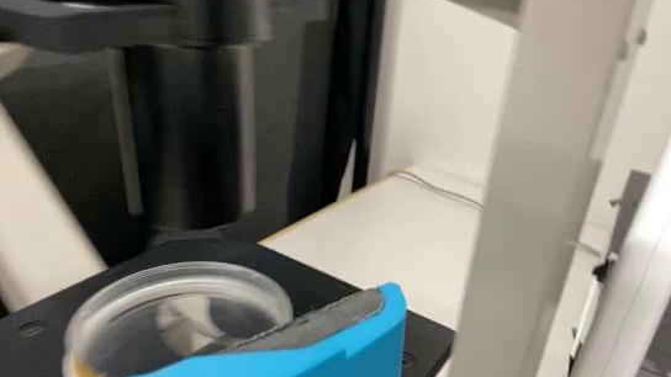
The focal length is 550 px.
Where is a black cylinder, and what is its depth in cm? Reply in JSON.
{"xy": [190, 93], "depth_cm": 19.0}
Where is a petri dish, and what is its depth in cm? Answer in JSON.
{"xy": [163, 314], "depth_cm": 27.6}
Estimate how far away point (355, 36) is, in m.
0.902
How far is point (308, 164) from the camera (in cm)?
100.8
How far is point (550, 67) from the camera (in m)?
0.127
